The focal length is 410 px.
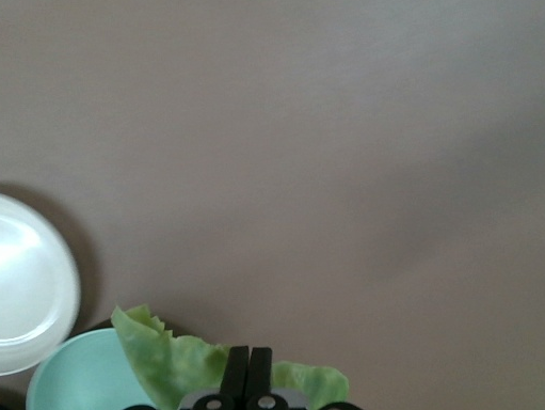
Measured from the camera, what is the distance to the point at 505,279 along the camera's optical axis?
0.451 m

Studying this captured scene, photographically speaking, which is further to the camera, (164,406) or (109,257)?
(109,257)

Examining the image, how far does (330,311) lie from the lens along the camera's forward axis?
0.452 meters

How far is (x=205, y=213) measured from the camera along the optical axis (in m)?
0.431

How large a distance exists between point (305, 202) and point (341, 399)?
0.287 meters

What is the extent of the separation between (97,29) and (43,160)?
0.460 ft

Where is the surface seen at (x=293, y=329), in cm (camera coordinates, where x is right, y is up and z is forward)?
(2.4, -13.8, 45.4)

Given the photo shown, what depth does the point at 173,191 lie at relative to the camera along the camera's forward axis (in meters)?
0.426

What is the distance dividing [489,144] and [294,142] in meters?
0.203

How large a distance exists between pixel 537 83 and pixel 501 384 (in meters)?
0.340

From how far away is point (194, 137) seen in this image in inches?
16.47

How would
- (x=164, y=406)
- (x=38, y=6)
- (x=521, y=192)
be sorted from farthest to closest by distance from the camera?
(x=521, y=192) → (x=38, y=6) → (x=164, y=406)

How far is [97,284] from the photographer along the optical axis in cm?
43.9

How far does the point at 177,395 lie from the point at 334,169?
31.2 centimetres

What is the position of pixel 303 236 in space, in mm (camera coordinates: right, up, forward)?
(33, -34, 438)

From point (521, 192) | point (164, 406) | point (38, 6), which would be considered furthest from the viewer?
point (521, 192)

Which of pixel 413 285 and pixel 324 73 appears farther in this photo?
pixel 413 285

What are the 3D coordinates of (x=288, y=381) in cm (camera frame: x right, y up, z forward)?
(0.6, -6.8, 15.6)

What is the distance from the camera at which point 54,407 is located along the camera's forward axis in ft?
1.460

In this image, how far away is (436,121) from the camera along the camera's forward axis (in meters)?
0.422

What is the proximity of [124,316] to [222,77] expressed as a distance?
298mm

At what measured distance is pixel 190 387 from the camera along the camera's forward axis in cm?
15.3
